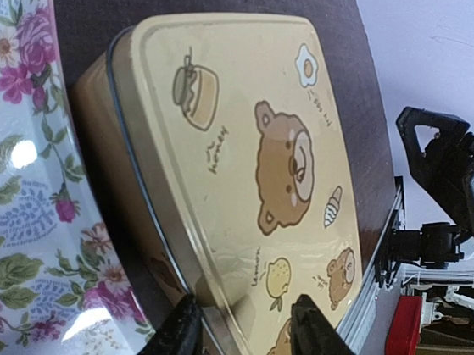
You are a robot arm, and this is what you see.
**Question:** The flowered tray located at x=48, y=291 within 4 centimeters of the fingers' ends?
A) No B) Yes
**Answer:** A

